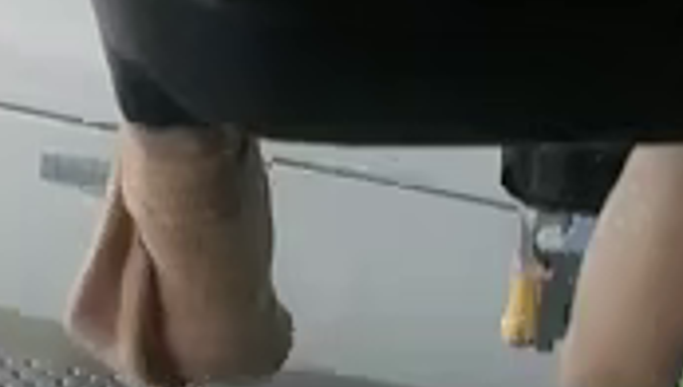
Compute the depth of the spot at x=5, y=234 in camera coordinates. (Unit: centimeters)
I'd estimate 106.4 cm.
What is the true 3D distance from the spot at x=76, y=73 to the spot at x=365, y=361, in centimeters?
40.3 cm or so.
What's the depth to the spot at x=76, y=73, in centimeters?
Its depth is about 116.4 cm.
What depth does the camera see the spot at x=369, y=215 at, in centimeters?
Around 102.0 cm.
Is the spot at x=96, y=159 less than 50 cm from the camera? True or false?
False.
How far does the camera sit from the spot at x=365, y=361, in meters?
1.020 m, roughly.
